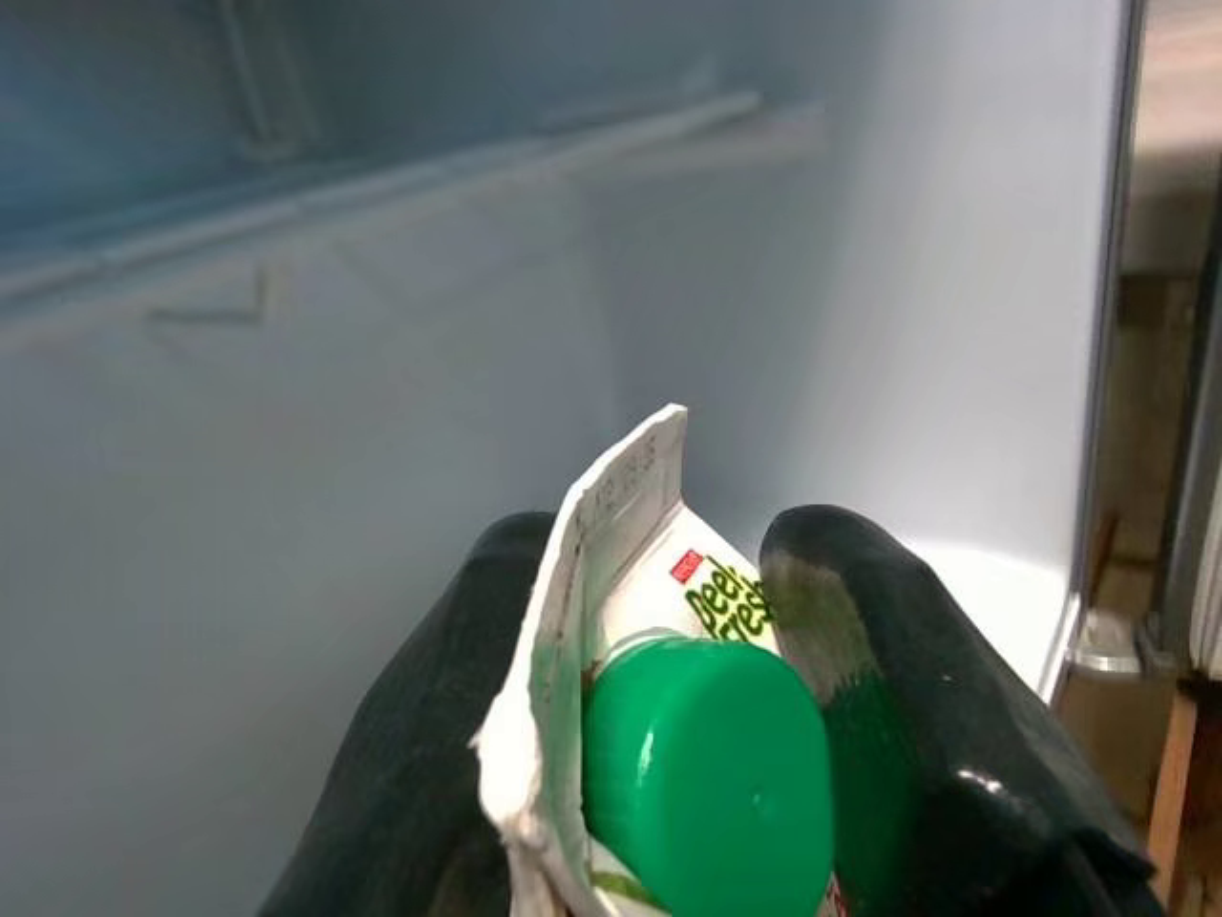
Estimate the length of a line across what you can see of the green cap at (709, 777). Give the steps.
Actual size: about 2.3 cm
Edge pixels: (583, 777), (829, 777)
Apparent size = 829 - 583 = 246 px
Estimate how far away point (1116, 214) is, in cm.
21.6
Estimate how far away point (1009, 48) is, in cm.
21.0
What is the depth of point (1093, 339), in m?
0.233
